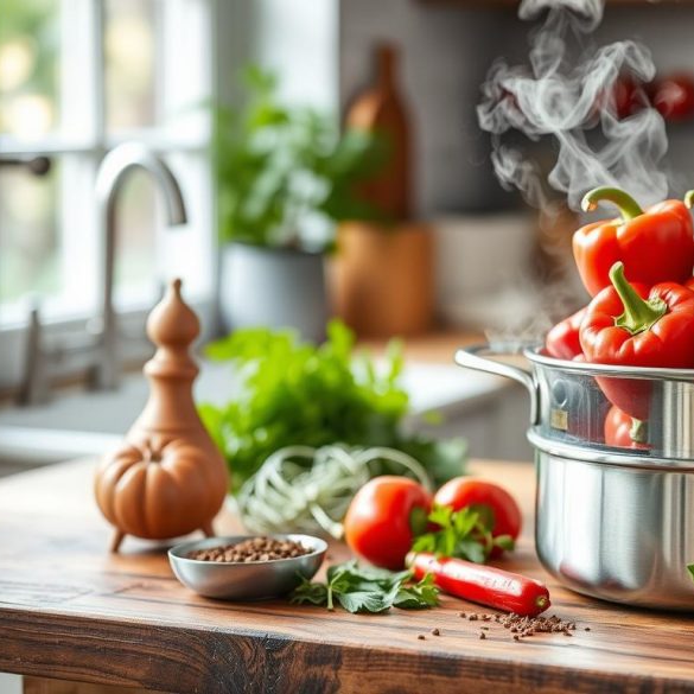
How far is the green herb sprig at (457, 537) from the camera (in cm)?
141.9
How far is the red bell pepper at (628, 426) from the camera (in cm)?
122.9
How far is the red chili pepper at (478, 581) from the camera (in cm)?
128.9
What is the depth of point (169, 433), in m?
1.471
